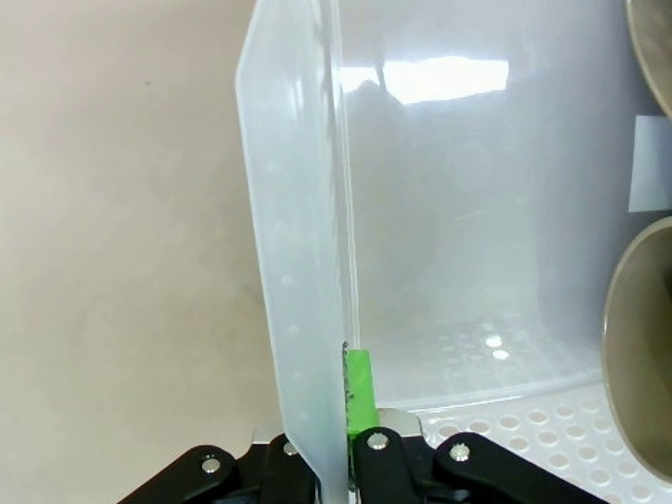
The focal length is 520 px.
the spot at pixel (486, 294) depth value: 18 centimeters
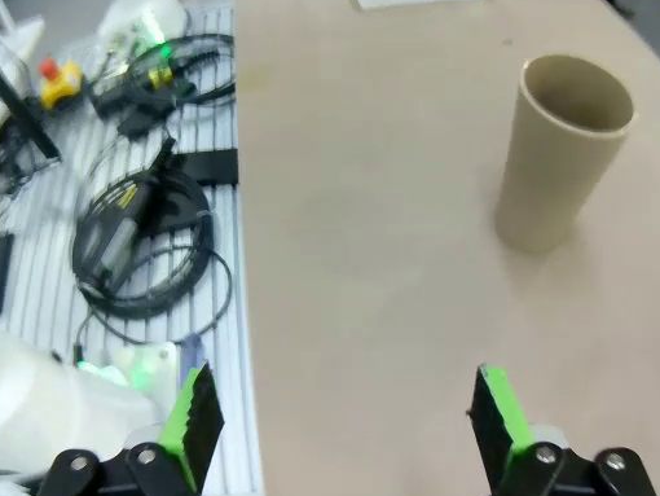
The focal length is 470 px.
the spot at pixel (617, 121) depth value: 28 centimeters
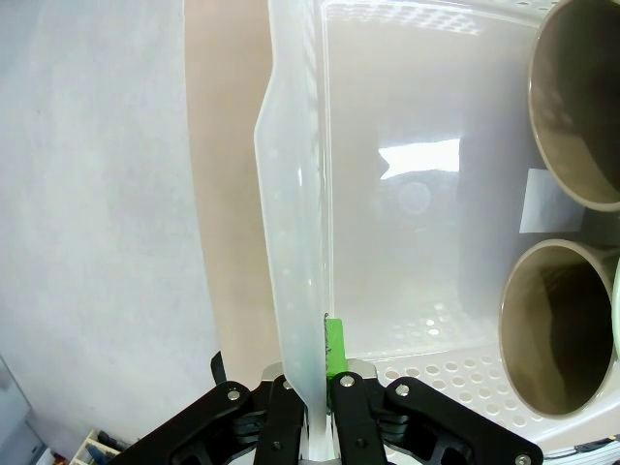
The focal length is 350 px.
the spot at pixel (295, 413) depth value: 9 centimeters
